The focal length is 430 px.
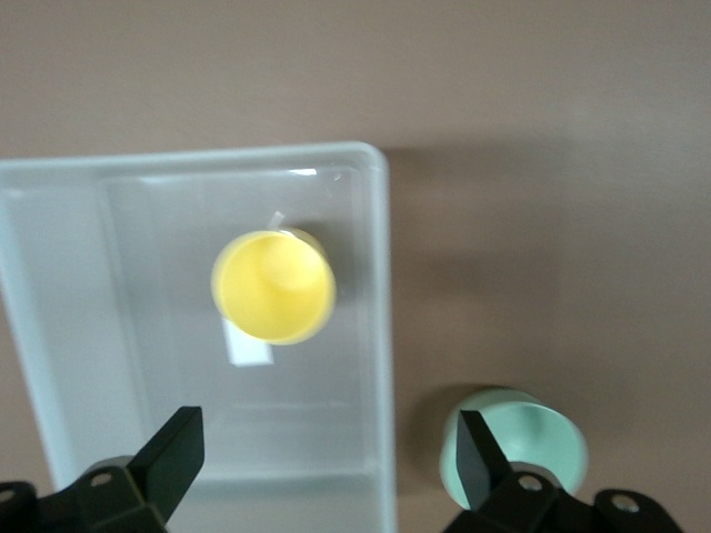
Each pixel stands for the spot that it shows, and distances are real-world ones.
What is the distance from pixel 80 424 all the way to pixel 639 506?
363mm

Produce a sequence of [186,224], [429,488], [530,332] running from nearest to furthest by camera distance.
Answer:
[186,224] < [530,332] < [429,488]

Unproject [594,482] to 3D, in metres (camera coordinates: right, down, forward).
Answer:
(0.235, 0.210, 0.424)

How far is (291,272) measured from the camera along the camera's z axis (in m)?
0.363

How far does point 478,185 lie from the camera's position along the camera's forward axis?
35.1 centimetres

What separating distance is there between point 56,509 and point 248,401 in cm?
30.8

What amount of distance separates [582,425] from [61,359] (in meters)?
0.448

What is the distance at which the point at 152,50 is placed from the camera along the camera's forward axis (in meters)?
0.324

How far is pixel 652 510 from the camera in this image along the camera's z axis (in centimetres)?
9.4

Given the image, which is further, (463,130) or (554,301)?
(554,301)

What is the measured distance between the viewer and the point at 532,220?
358mm

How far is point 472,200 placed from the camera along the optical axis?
35.4 centimetres

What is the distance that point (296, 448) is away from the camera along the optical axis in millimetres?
412

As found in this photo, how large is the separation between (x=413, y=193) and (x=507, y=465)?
0.263 m

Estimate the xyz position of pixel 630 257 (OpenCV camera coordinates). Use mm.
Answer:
(233, -12, 366)

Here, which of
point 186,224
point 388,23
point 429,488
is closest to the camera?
point 388,23

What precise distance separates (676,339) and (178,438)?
426 mm

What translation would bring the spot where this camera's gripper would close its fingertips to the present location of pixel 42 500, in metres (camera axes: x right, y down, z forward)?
(-0.066, -0.007, -0.060)

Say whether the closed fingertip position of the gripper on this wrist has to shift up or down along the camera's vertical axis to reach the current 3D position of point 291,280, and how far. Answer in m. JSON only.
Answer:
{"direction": "up", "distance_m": 0.055}

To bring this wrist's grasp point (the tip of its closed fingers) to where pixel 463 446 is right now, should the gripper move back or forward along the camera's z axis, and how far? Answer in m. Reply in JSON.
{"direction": "back", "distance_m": 0.023}

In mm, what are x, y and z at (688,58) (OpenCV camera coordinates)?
(252, -163, 328)

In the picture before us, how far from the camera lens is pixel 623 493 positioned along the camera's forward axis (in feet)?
0.323

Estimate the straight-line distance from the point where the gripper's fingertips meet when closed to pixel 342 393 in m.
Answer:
0.239

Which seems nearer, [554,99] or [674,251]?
[554,99]

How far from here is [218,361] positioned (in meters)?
0.389

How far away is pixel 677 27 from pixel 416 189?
22.7cm
